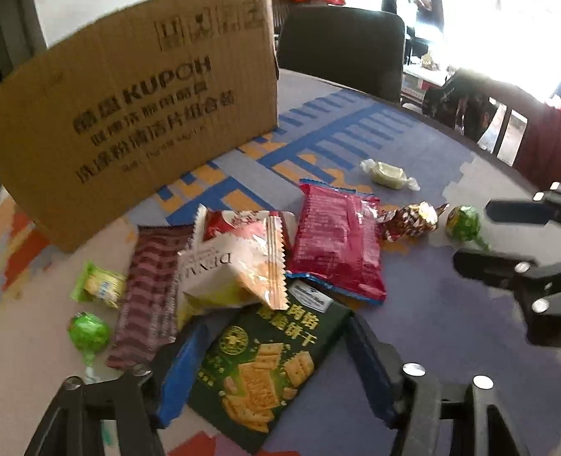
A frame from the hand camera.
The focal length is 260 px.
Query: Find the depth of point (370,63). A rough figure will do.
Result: 53 cm
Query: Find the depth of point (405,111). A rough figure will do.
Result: 27 cm
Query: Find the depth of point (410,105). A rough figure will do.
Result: 171 cm
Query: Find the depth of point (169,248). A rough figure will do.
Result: 15 cm
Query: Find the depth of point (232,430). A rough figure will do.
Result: 9 cm
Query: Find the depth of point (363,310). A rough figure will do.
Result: 12 cm
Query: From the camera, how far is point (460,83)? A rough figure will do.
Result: 36 cm
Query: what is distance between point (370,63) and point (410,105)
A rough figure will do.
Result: 154 cm
